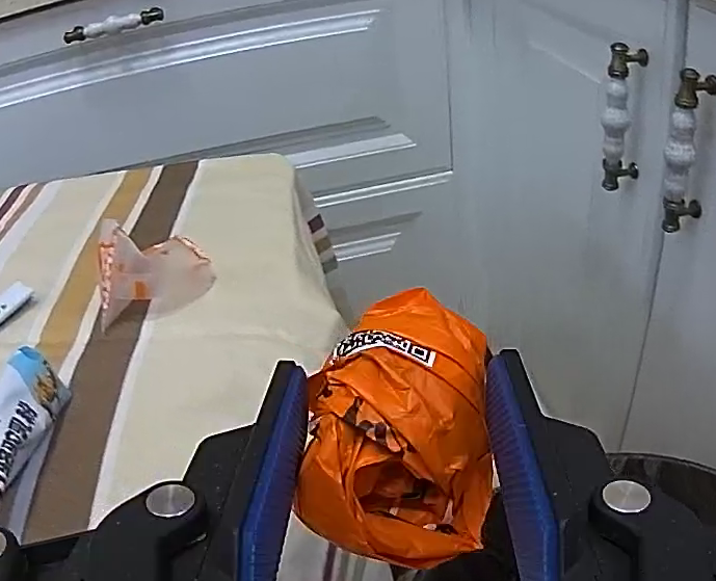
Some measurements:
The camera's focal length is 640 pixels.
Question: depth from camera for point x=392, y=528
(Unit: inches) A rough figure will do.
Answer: 4 inches

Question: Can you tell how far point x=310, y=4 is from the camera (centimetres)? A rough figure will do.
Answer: 68 centimetres

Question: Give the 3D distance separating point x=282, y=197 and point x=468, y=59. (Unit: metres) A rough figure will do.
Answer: 0.44 metres

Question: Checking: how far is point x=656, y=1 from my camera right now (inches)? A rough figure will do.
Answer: 15 inches

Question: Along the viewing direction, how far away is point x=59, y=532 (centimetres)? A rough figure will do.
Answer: 21 centimetres

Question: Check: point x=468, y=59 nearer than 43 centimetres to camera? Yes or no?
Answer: No

